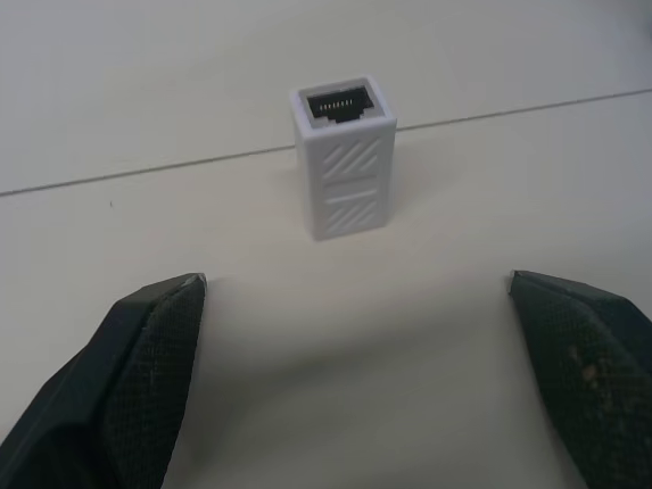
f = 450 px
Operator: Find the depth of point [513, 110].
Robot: Its depth is about 5.7 in.
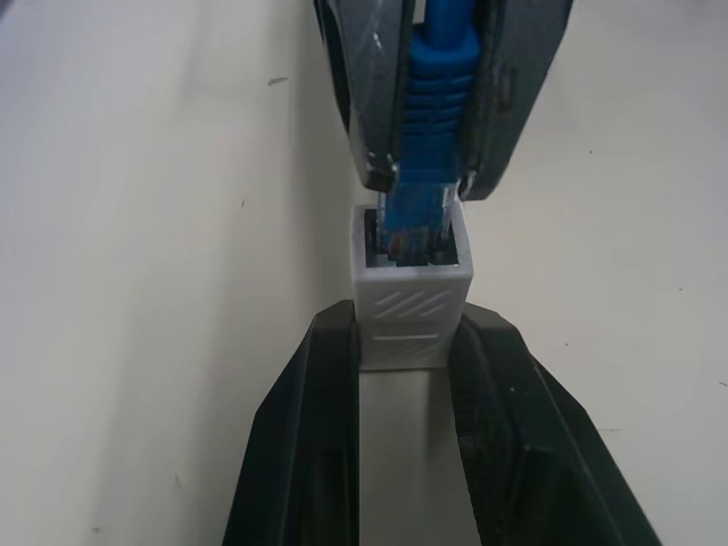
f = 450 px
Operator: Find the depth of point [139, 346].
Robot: Its depth is about 4.1 in.
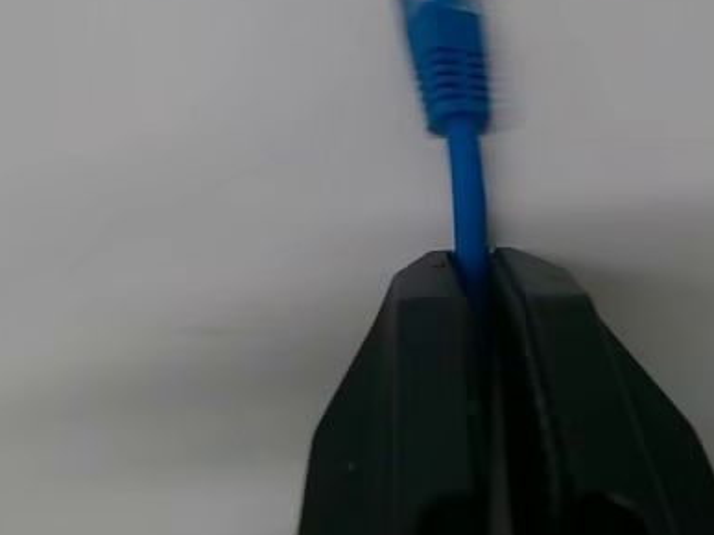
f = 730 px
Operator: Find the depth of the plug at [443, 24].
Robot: Its depth is about 3.8 in.
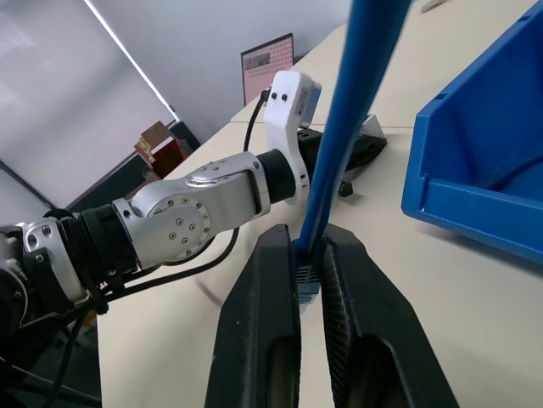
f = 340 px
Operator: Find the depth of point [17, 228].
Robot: Its depth is about 9.2 in.
